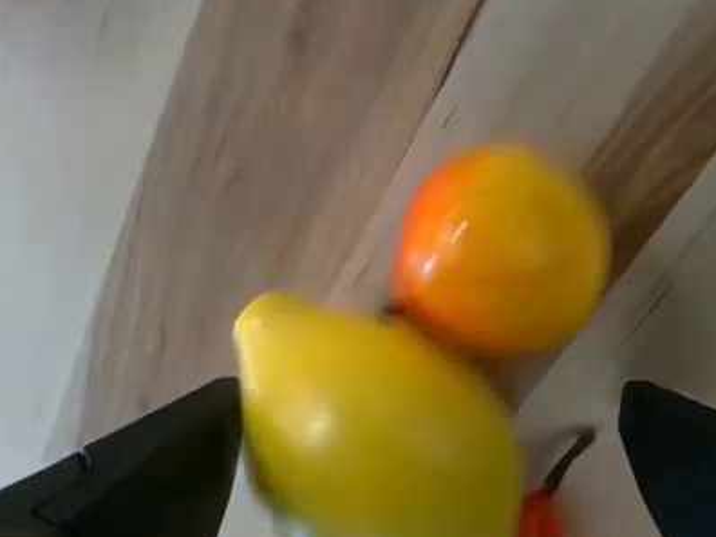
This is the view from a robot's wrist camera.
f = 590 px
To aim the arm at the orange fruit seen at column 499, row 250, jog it 0.7 cm to the right and 3.5 cm up.
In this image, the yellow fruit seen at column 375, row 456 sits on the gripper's left.
